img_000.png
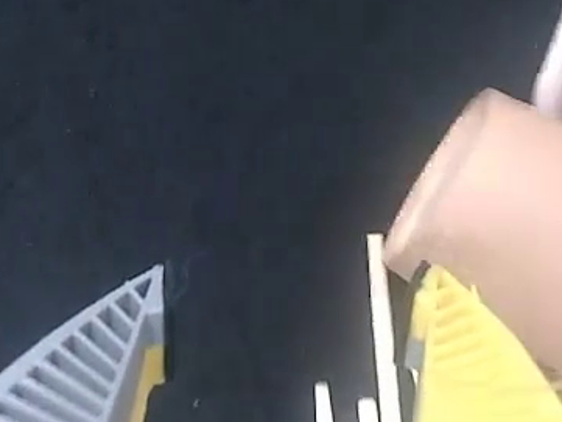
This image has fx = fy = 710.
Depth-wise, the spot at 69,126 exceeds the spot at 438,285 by 6.9cm.
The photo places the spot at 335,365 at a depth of 20.8cm.
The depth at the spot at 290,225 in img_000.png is 20.8cm.
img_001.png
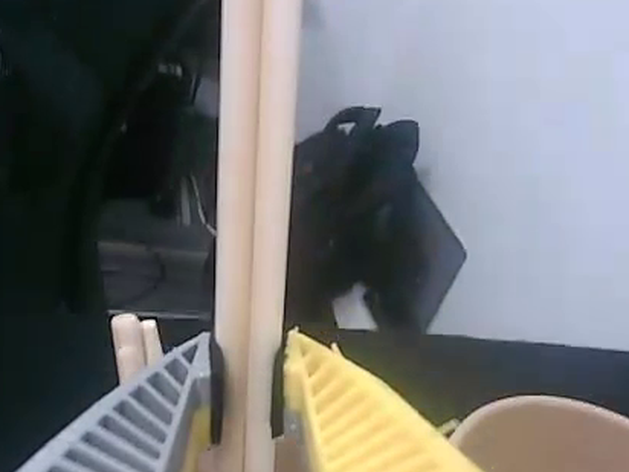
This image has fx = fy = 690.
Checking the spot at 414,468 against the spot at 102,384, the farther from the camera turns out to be the spot at 102,384.
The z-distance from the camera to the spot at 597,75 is 68.4cm.
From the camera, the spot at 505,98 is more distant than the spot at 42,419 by 41.1cm.
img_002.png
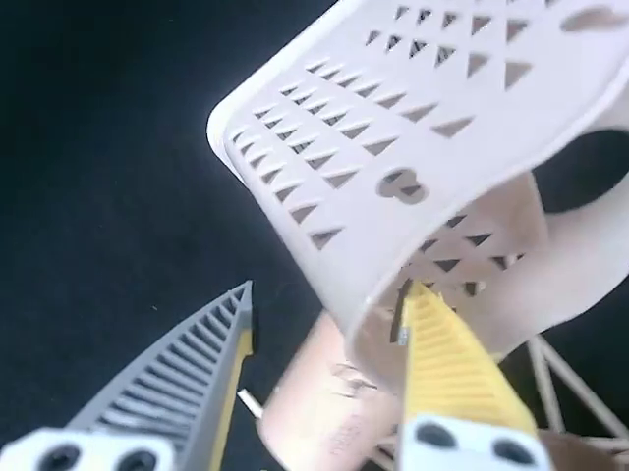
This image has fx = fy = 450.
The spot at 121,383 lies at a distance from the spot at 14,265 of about 24.7cm.
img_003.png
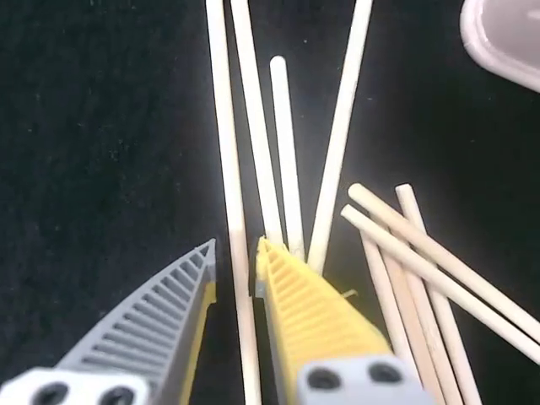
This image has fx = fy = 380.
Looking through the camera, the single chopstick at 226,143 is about 13.7cm away.
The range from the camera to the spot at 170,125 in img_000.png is 20.4cm.
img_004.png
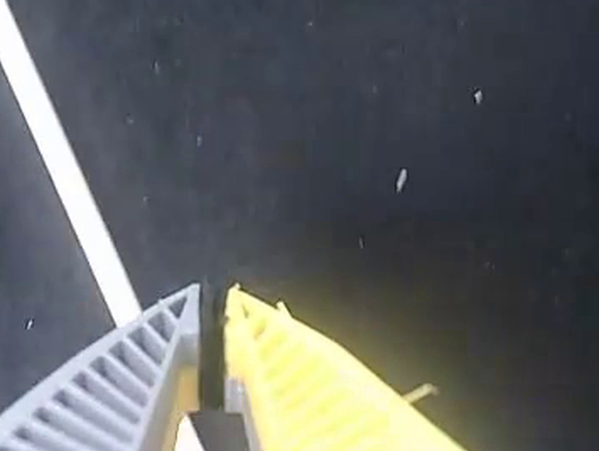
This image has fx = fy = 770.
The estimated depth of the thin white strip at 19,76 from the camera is 16.7cm.
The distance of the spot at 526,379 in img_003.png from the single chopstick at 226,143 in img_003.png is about 14.1cm.
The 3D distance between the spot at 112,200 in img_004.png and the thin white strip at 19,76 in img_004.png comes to 3.4cm.
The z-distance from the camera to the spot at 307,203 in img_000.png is 20.8cm.
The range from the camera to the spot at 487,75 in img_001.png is 76.5cm.
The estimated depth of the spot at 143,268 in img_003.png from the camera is 13.4cm.
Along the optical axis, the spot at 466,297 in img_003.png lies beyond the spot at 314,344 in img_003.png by 5.0cm.
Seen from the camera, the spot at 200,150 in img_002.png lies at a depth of 27.9cm.
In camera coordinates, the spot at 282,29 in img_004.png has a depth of 17.0cm.
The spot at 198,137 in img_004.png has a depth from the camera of 16.9cm.
